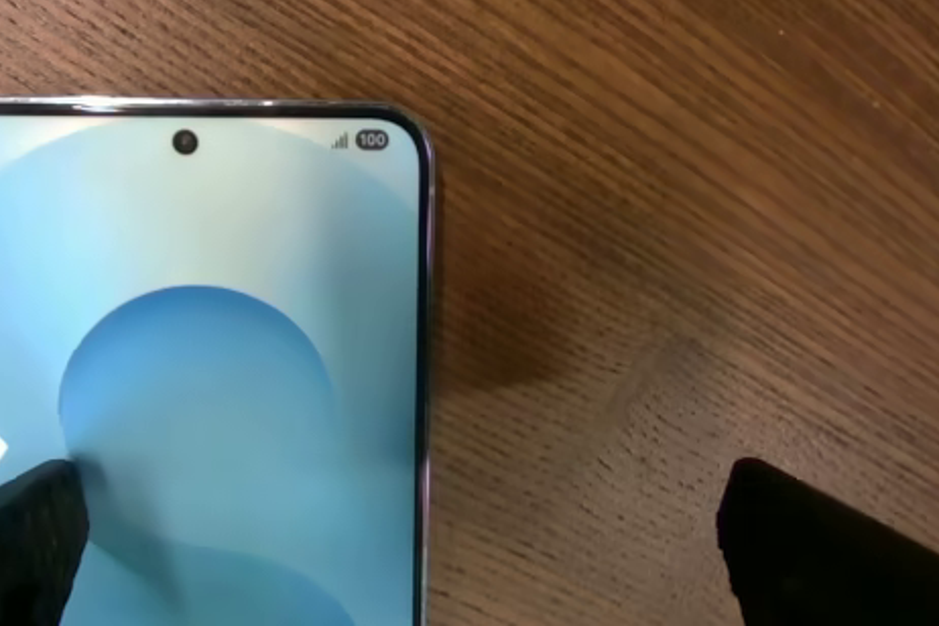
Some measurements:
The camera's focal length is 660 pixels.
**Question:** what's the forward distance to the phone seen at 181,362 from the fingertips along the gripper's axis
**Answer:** 1.0 centimetres

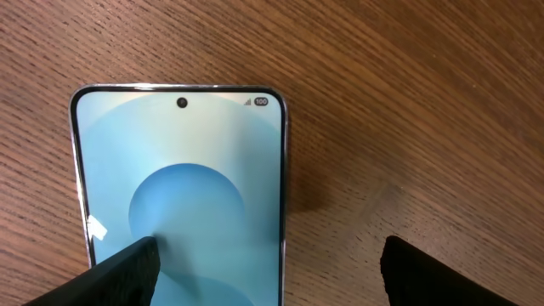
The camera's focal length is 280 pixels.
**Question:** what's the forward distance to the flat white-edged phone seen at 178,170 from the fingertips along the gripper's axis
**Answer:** 1.1 centimetres

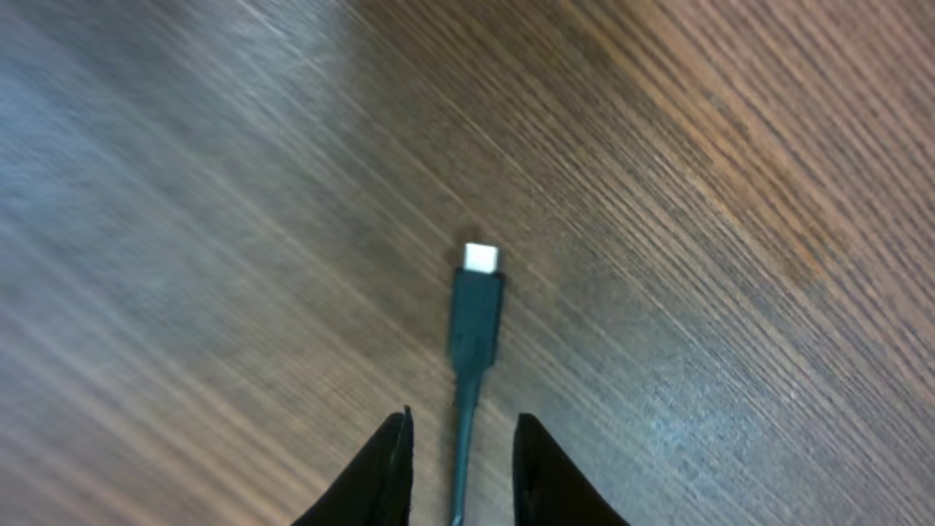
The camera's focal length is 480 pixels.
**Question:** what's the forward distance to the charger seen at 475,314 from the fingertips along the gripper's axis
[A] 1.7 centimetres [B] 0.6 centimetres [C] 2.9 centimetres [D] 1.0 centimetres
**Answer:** C

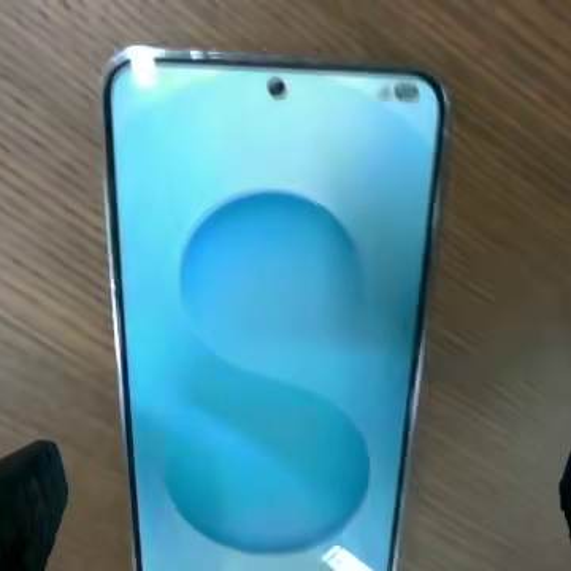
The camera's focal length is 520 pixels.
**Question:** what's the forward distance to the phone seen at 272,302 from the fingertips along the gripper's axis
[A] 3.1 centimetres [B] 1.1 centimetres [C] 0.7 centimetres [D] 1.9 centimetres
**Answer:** A

